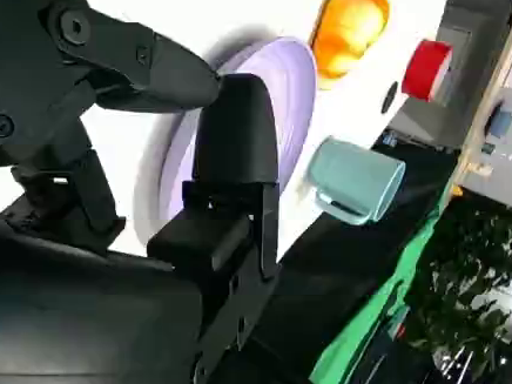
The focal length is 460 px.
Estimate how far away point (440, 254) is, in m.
4.254
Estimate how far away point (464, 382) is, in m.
3.979
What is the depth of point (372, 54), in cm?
58.7
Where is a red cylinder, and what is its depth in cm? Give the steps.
Position in the image: (429, 71)
Opposite edges: (413, 97), (440, 41)
Apparent size = √((440 - 413)² + (97 - 41)²) = 62 px
Actual size ≈ 10.0 cm
Depth = focal length × actual size / apparent size = 460 × 10.0 / 62 = 74.2 cm
